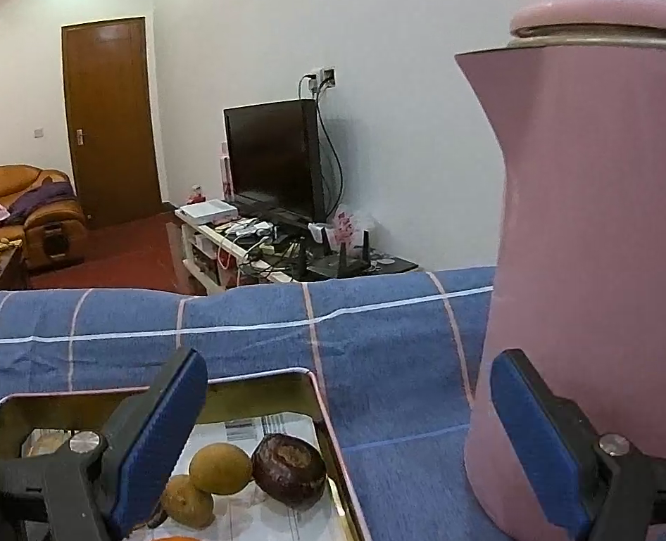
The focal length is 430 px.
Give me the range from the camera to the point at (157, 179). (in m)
4.181m
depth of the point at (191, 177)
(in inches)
131.0in
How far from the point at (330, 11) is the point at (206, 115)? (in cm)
158.2cm
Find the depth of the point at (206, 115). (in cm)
275.0cm
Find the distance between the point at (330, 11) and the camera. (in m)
1.426m
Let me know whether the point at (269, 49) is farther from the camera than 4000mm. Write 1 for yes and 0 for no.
0
